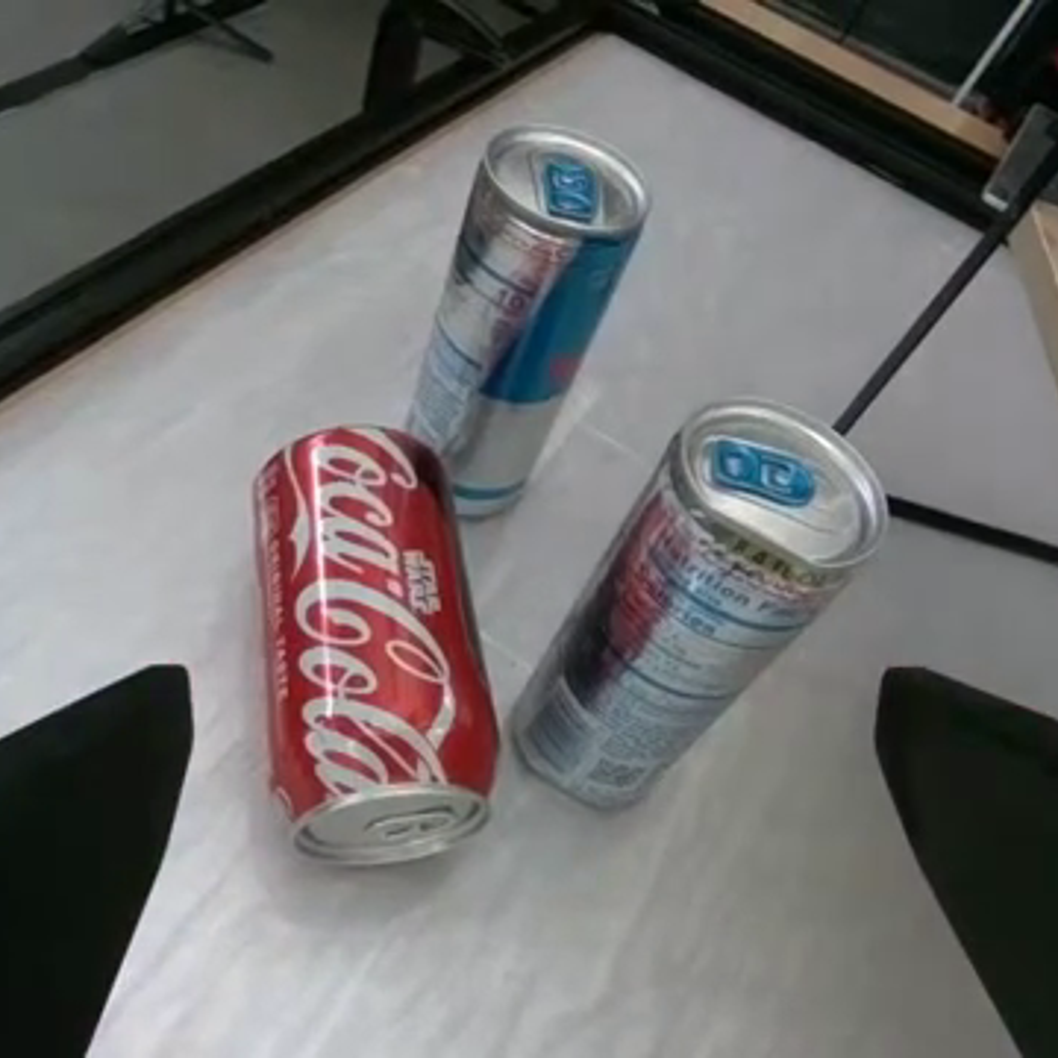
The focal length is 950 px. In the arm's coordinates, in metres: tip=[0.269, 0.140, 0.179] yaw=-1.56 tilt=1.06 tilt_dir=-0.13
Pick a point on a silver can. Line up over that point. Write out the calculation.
Silver can: at (756, 524)
Spot straight below the gripper: (316, 1050)
Error right in the picture ≈ 0.075 m
Error up in the picture ≈ 0.083 m
Picture right, in the arm's axes = (cos(yaw), sin(yaw)) = (cos(-1.56), sin(-1.56)) = (0.011, -1.000)
Picture up, in the arm's axes = (-sin(yaw), cos(yaw)) = (1.000, 0.011)
Move = error right × picture right + error up × picture up = 0.075 × (0.011, -1.000) + 0.083 × (1.000, 0.011) = (0.084, -0.074) m
Goal = tip + move = (0.269, 0.140) + (0.084, -0.074) = (0.353, 0.066) m
Distance to move = √(0.084² + (-0.074)²) = 0.112 m
Lined up before the move (within 0.02 m)? 0.112 ≥ 0.02, so no
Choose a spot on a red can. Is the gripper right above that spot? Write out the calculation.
Red can: at (383, 718)
Spot straight below the gripper: (316, 1050)
Error right in the picture ≈ 0.004 m
Error up in the picture ≈ 0.063 m
Picture right, in the arm's axes = (cos(yaw), sin(yaw)) = (cos(-1.56), sin(-1.56)) = (0.011, -1.000)
Picture up, in the arm's axes = (-sin(yaw), cos(yaw)) = (1.000, 0.011)
Move = error right × picture right + error up × picture up = 0.004 × (0.011, -1.000) + 0.063 × (1.000, 0.011) = (0.063, -0.003) m
Goal = tip + move = (0.269, 0.140) + (0.063, -0.003) = (0.332, 0.137) m
Distance to move = √(0.063² + (-0.003)²) = 0.063 m
Lined up (within 0.02 m)? 0.063 ≥ 0.02, so no
